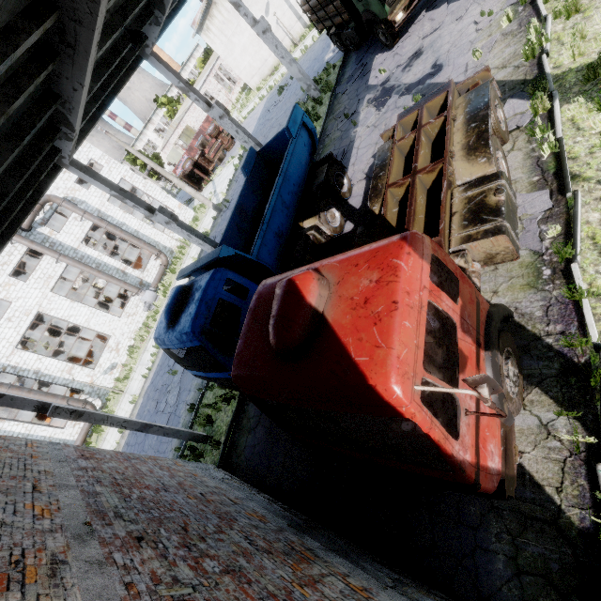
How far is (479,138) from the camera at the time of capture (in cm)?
588

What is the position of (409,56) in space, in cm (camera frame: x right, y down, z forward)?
(445, -992, 1223)

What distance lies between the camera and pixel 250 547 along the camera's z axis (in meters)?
4.38

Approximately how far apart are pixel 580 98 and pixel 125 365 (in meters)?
28.1

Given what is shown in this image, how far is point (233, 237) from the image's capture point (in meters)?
10.4

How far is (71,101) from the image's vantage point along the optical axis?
723 centimetres

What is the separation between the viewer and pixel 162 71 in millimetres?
12281

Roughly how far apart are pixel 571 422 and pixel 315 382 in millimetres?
3989

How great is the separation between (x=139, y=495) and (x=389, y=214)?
741cm

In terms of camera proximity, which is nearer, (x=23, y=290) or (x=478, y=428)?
(x=478, y=428)

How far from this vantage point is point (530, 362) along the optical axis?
16.2 ft

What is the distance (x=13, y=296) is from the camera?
2150 cm

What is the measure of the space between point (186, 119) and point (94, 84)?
41.6 m

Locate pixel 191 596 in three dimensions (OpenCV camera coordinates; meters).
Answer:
(-1.06, 2.88, 2.92)

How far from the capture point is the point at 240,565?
3766 millimetres

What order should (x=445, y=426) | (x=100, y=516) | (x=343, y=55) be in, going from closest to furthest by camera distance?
(x=445, y=426) < (x=100, y=516) < (x=343, y=55)

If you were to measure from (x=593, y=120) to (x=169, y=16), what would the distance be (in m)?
16.2

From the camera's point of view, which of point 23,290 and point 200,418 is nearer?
point 200,418

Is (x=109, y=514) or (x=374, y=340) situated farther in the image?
(x=109, y=514)

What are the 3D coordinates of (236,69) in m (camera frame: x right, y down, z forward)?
(-7.39, -26.58, 34.50)

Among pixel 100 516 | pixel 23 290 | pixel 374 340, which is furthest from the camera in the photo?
pixel 23 290

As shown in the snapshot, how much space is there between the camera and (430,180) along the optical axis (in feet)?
21.2

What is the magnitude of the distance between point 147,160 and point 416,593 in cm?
2449
